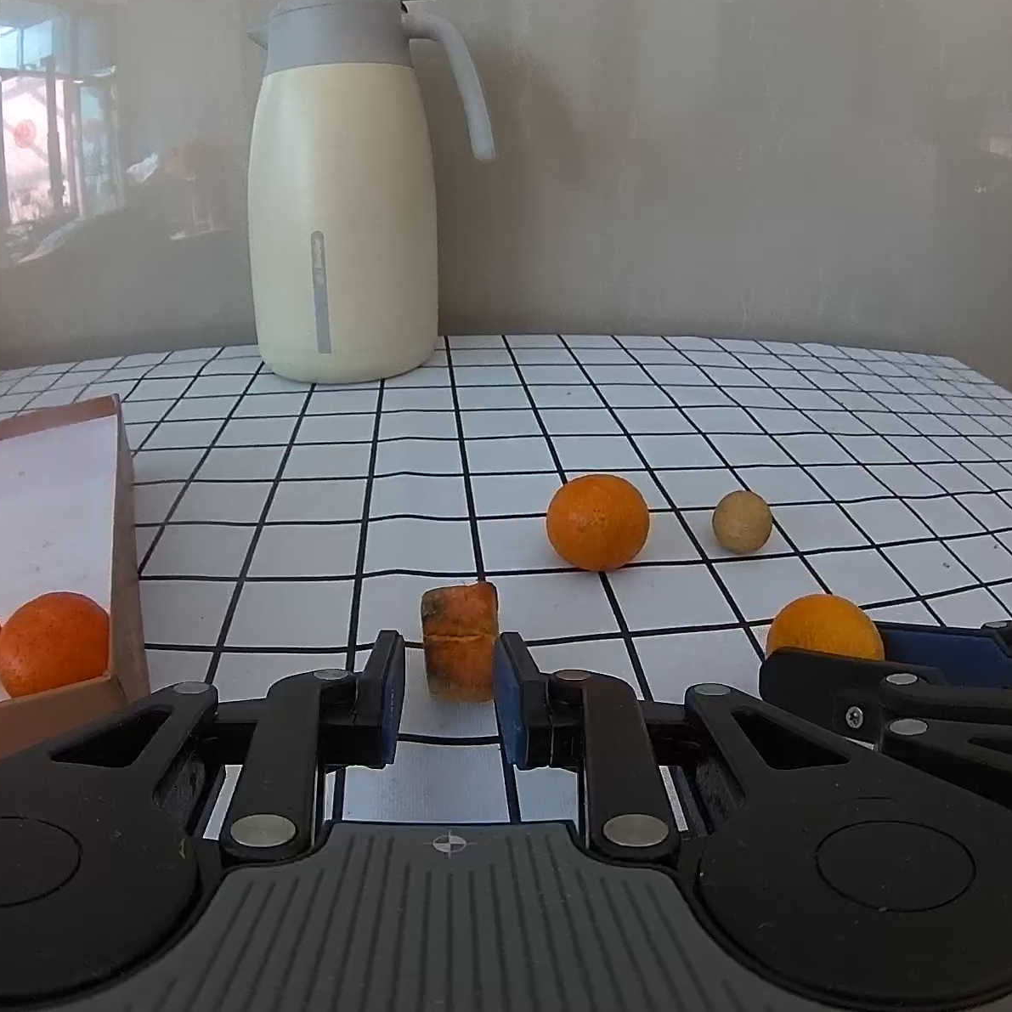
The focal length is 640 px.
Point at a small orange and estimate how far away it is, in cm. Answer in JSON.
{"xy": [599, 515], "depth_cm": 22.8}
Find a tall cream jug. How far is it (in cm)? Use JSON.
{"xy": [339, 170], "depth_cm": 35.4}
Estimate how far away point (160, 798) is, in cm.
6.5
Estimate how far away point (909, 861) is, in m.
0.046
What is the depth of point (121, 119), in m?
0.434
